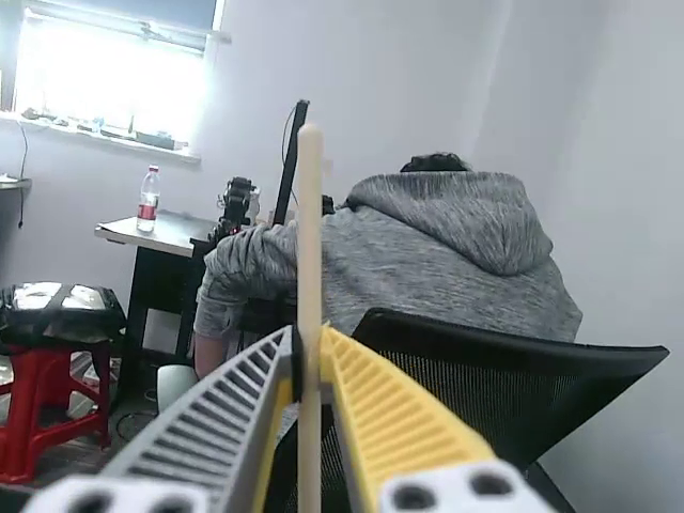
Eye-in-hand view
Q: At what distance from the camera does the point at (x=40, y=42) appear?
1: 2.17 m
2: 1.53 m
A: 1
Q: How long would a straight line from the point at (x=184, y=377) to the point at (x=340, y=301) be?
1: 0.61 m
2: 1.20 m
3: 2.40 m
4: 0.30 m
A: 4
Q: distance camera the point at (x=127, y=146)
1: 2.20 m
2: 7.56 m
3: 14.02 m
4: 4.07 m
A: 1
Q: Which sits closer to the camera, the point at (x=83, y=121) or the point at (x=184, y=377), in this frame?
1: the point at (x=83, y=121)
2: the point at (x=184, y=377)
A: 2
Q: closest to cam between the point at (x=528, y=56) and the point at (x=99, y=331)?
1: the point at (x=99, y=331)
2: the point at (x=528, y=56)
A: 1
